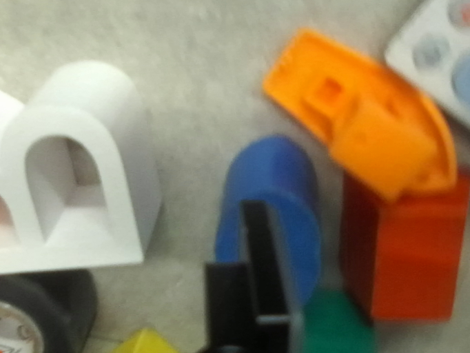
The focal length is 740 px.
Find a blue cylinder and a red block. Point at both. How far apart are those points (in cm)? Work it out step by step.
Blue cylinder: at (270, 174), depth ~ 20.9 cm
Red block: at (403, 236), depth ~ 21.5 cm
Gap in the image plane ~ 4.3 cm
Depth gap = 21.5 - 20.9 = 0.6 cm
Total distance = sqrt(gap in the image plane**2 + depth gap**2) = sqrt(4.3**2 + 0.6**2) = 4.3 cm
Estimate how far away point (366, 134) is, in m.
0.194
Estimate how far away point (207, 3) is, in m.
0.216
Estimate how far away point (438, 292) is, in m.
0.223
